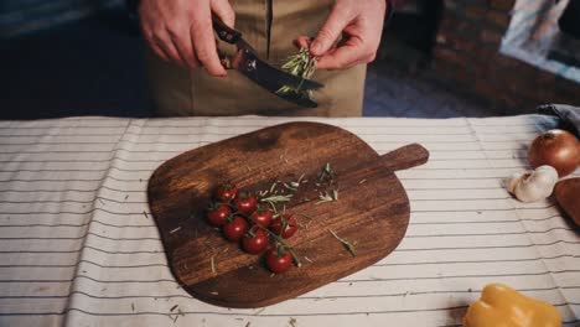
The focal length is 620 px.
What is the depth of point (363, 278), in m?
0.810
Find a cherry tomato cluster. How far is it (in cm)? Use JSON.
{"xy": [252, 226], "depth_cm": 84.4}
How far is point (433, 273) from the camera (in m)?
0.818
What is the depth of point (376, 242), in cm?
84.1
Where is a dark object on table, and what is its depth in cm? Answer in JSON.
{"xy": [257, 172], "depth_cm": 94.0}
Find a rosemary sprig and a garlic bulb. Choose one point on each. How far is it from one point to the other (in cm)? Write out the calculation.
Rosemary sprig: at (300, 69), depth ≈ 98.5 cm
Garlic bulb: at (533, 183), depth ≈ 89.9 cm
Difference in the image plane ≈ 38.1 cm
Depth difference = 98.5 - 89.9 = 8.6 cm
Distance = √(difference in the image plane² + depth difference²) = √(38.1² + 8.6²) = 39.1 cm
